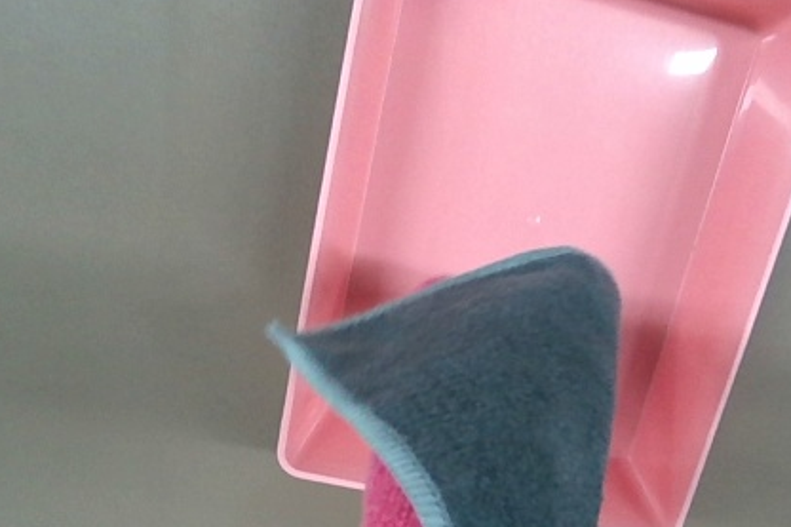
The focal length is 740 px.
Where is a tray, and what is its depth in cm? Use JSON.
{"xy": [596, 78], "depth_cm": 44.9}
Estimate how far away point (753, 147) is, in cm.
43.5
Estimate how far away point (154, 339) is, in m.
0.485
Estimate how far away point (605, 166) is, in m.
0.466
